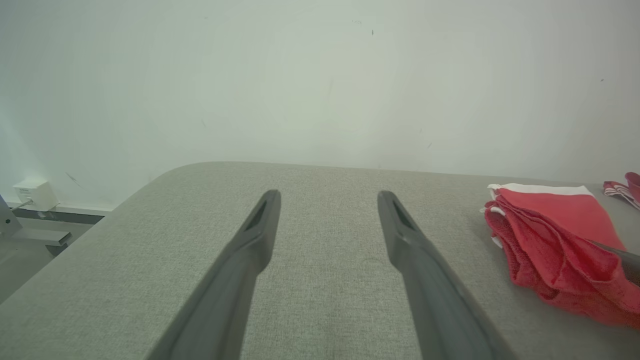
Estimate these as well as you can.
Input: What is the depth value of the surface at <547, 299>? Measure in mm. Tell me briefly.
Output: The surface at <547, 299> sits 205 millimetres from the camera.
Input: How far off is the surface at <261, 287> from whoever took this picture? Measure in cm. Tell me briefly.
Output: In camera coordinates, the surface at <261, 287> has a depth of 23.0 centimetres.
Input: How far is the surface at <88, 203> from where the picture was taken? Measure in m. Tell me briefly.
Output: The surface at <88, 203> has a depth from the camera of 0.762 metres.
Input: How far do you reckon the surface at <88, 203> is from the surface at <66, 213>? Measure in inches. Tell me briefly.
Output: The straight-line distance between the surface at <88, 203> and the surface at <66, 213> is 3.6 inches.
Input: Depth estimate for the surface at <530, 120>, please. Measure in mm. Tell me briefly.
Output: The surface at <530, 120> is at a depth of 587 millimetres.
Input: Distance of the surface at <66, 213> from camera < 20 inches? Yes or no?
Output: No.
